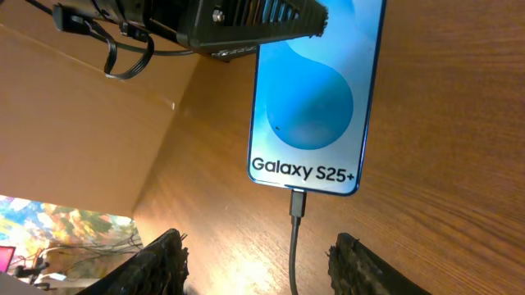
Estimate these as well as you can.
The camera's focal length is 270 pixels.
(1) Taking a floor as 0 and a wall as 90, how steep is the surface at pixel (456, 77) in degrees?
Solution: 0°
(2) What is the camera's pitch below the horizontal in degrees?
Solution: 38°
